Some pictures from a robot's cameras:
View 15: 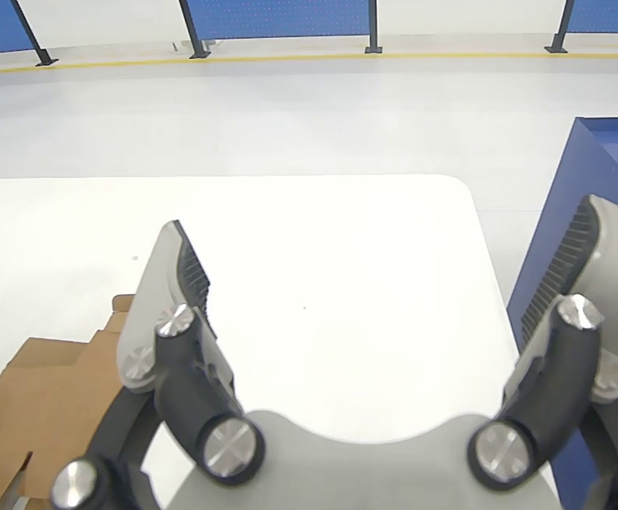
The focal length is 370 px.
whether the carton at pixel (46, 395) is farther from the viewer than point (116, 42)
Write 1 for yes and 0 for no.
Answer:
0
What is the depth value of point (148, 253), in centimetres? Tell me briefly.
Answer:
The camera sees point (148, 253) at a depth of 53.2 centimeters.
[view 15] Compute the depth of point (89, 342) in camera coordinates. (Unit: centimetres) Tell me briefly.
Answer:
From the lens, point (89, 342) is about 41.4 centimeters away.
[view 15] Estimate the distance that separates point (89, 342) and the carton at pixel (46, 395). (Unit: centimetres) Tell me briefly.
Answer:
The actual distance between point (89, 342) and the carton at pixel (46, 395) is close to 5.7 centimeters.
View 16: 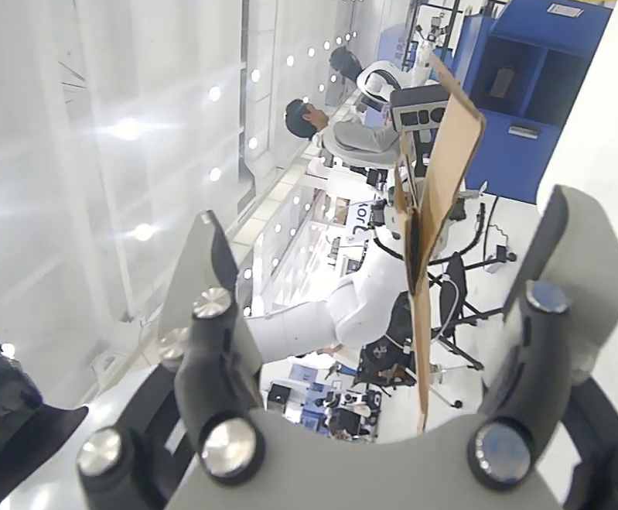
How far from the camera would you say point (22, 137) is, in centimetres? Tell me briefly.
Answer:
Point (22, 137) sits 337.8 centimeters from the camera.
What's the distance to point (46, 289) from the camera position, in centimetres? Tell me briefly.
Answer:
Measured from the camera, point (46, 289) is 392.5 centimeters away.
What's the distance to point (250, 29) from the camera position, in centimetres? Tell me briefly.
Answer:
In camera coordinates, point (250, 29) has a depth of 567.4 centimeters.
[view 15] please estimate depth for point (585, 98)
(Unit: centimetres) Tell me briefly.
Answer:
The range from the camera to point (585, 98) is 197.2 centimeters.
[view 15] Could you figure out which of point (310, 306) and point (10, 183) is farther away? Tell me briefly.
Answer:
When point (310, 306) and point (10, 183) are compared by camera distance, the farther is point (10, 183).
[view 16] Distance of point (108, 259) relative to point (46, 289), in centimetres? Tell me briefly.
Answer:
The 3D distance between point (46, 289) and point (108, 259) comes to 72.1 centimeters.
